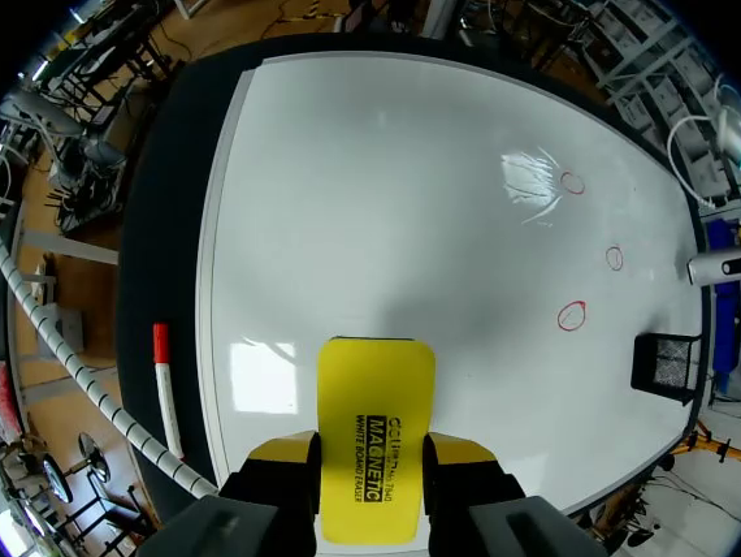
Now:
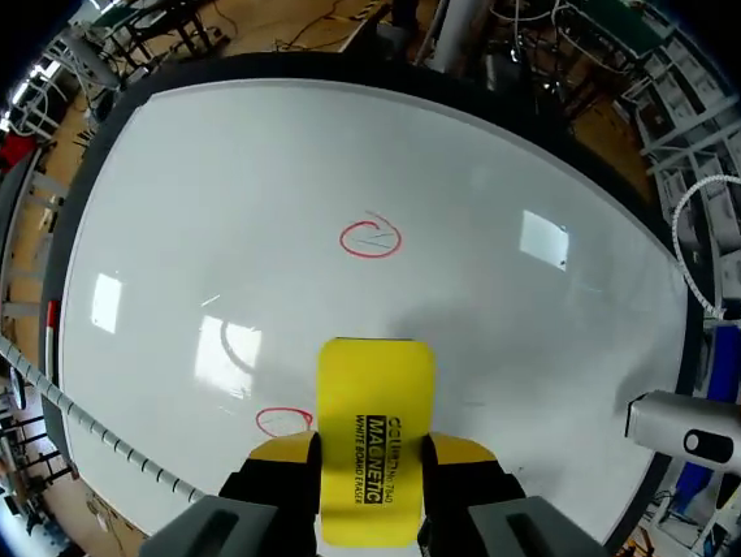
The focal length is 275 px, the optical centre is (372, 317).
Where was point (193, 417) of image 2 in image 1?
[510, 346]
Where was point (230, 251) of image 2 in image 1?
[505, 192]
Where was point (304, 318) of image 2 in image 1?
[566, 234]
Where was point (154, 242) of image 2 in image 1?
[411, 187]
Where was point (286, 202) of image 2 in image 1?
[523, 157]
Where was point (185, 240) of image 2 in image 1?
[456, 183]
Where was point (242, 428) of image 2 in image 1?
[550, 333]
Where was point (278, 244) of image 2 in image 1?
[534, 186]
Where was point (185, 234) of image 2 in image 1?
[453, 178]
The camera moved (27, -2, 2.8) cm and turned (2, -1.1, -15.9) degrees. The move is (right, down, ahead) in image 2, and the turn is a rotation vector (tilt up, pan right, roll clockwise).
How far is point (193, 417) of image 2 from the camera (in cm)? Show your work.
In image 1: (510, 346)
Lens distortion: too large to triangulate
Depth by eye ≈ 19.0 cm
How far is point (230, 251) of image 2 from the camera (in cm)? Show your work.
In image 1: (505, 192)
Lens distortion: too large to triangulate
Depth by eye ≈ 19.2 cm
